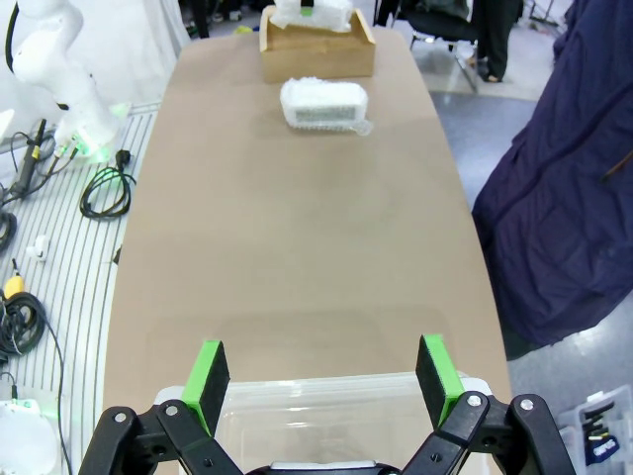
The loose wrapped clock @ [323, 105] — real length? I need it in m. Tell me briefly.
Taking its longest dimension, the loose wrapped clock @ [323, 105] measures about 0.155m.
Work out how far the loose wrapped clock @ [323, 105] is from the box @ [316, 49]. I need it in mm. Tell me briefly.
The loose wrapped clock @ [323, 105] and the box @ [316, 49] sit about 176mm from each other.
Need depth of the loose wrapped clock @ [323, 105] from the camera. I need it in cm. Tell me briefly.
The camera is separated from the loose wrapped clock @ [323, 105] by 60.1cm.
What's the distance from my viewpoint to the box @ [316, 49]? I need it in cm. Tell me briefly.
Relative to the camera, the box @ [316, 49] sits at a depth of 67.4cm.
